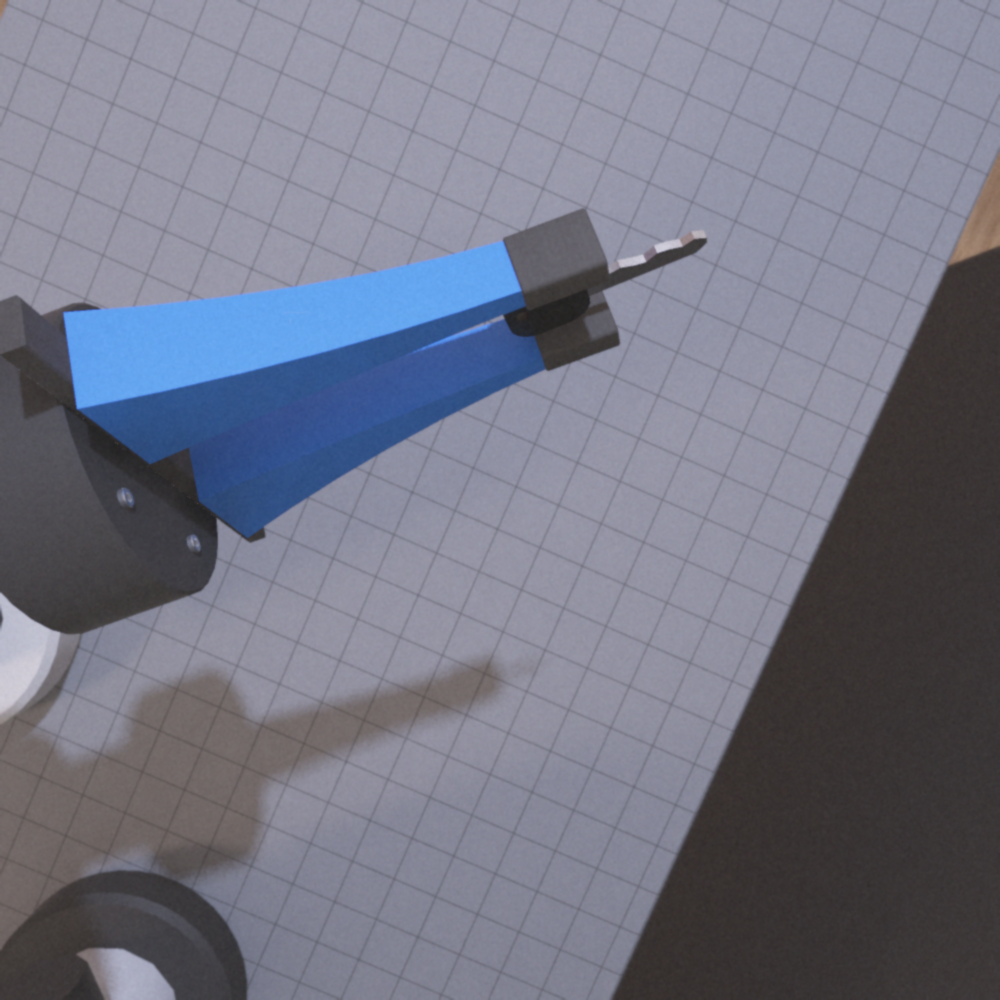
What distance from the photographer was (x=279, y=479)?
0.888 feet

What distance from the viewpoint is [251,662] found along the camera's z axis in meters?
0.54

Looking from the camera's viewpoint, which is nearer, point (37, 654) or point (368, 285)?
point (368, 285)

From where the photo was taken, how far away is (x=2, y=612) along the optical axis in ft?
1.65

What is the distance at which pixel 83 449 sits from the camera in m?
0.22

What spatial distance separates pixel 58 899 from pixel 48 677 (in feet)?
0.38

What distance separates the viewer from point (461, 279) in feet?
0.77

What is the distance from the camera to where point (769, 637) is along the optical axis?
539 millimetres

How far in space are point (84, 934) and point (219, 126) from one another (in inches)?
16.56

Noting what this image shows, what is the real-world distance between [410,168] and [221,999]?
0.44 metres

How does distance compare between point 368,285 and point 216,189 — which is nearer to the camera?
point 368,285

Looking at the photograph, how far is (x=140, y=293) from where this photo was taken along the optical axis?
52.9 centimetres

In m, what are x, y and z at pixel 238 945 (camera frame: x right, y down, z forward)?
(-0.141, 0.241, 0.546)

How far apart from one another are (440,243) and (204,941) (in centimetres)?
38.0

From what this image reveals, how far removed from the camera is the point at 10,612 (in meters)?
0.50

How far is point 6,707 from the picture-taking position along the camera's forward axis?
0.51m

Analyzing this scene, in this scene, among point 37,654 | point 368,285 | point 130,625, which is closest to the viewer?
point 368,285

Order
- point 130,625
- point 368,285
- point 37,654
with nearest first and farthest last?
point 368,285, point 37,654, point 130,625

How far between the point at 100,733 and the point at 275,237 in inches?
11.06

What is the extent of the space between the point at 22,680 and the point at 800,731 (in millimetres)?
749

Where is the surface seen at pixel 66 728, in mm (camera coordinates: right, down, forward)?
(-233, 123, 543)

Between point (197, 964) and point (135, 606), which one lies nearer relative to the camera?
point (135, 606)

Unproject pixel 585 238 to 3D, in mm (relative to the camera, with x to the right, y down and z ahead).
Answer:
(20, -60, 233)
